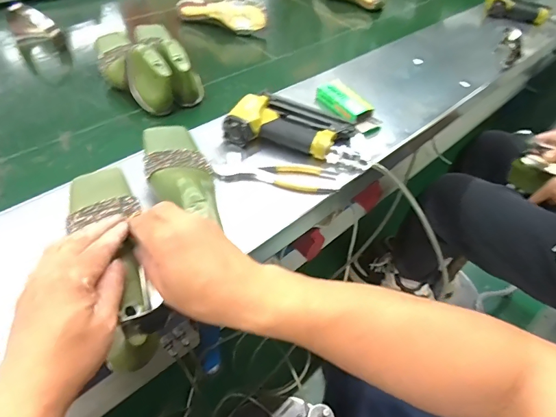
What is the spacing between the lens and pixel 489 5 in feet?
4.054

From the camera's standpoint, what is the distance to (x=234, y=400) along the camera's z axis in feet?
3.292

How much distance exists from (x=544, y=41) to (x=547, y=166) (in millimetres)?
604

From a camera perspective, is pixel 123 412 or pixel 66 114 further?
pixel 123 412

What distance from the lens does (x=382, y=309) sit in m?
0.317

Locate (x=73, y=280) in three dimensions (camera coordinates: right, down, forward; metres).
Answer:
(-0.149, 0.053, 0.287)

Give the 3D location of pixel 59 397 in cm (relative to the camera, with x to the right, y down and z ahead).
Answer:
(-14.5, 12.6, 26.2)

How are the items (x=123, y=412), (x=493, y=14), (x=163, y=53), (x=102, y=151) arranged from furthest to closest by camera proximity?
1. (x=493, y=14)
2. (x=123, y=412)
3. (x=163, y=53)
4. (x=102, y=151)

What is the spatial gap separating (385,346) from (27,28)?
96.6cm

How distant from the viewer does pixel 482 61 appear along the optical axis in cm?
134.1

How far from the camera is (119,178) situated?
0.478 m

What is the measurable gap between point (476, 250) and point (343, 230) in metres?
0.309

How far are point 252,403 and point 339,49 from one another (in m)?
1.496

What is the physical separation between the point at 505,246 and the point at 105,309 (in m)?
0.821

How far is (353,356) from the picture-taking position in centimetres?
31.4

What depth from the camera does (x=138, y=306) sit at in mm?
352

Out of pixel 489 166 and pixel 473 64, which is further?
pixel 473 64

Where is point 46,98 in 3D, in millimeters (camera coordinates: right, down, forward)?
(-441, -210, 752)

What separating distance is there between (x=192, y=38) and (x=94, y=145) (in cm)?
52.6

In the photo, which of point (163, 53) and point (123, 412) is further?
point (123, 412)

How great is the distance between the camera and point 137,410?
926 mm

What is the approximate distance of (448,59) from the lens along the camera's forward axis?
1449 mm

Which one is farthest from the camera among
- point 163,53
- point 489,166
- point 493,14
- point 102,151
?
point 493,14
